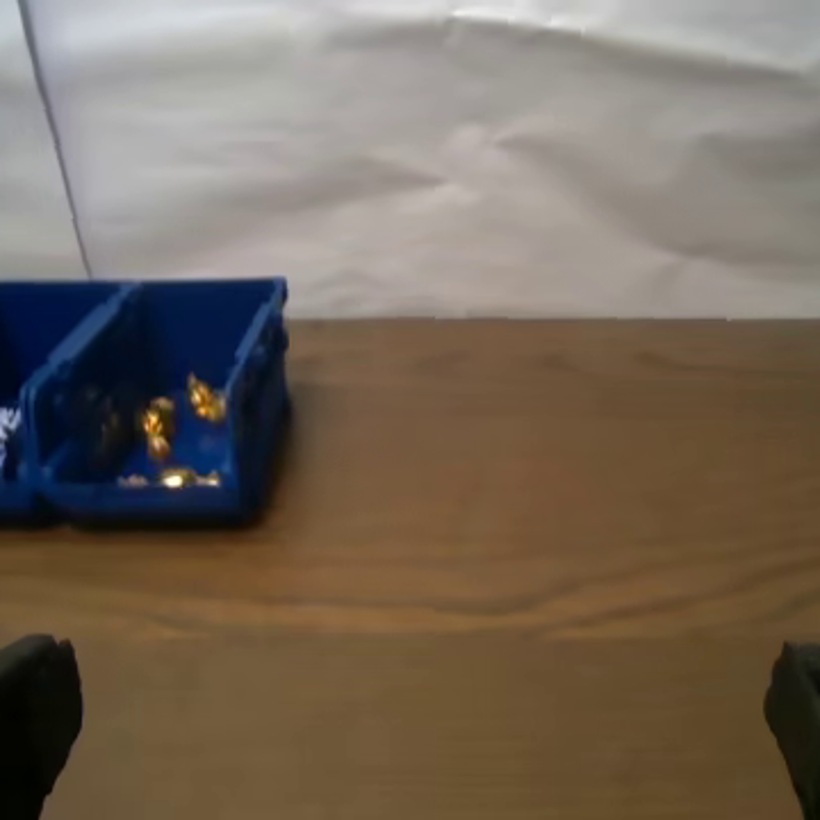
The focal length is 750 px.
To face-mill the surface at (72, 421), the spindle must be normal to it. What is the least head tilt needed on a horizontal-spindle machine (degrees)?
around 5°

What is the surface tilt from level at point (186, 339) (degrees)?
around 88°

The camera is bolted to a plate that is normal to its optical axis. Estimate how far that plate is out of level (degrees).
around 60°

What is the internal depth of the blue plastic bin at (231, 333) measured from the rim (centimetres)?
around 7.8 cm

